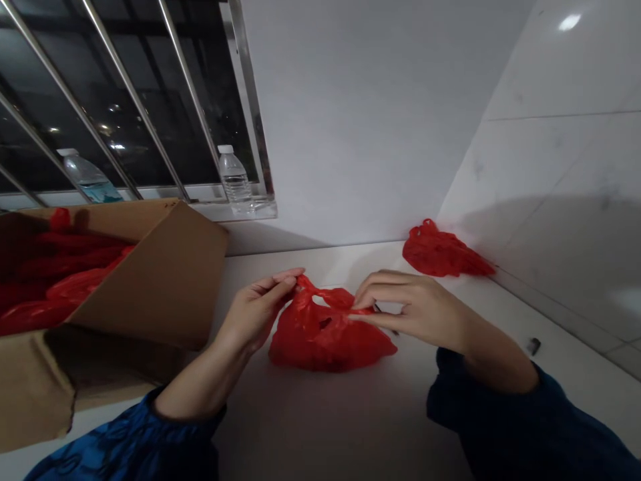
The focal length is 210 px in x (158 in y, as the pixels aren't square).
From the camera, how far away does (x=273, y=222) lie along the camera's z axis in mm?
602

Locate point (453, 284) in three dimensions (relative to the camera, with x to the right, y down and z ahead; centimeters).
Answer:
(34.5, 15.2, 55.1)

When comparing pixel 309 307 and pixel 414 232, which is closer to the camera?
pixel 309 307

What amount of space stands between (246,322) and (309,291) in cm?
8.3

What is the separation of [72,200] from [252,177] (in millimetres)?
589

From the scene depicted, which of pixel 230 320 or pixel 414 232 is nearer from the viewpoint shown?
pixel 230 320

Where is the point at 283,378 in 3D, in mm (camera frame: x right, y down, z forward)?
(-61, 297, 341)

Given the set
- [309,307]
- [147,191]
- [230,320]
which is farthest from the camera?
[147,191]

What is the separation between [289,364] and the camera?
0.325 metres

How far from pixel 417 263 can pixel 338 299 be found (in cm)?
43.4

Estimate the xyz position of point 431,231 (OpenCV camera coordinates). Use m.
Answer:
(0.369, -0.037, 0.704)

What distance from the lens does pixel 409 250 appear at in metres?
0.670

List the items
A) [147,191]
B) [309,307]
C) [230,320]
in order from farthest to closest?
1. [147,191]
2. [309,307]
3. [230,320]

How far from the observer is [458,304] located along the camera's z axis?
0.642ft

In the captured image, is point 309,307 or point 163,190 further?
point 163,190

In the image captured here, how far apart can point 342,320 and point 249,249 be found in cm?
46.9

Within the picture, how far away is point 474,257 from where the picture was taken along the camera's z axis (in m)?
0.576

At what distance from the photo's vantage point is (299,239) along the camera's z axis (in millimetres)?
637

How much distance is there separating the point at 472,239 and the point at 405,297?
558 millimetres

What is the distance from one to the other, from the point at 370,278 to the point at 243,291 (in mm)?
162

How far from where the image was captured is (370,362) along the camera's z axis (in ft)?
1.109

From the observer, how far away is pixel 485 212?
1.815 ft

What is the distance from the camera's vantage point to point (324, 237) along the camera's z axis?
0.649 metres
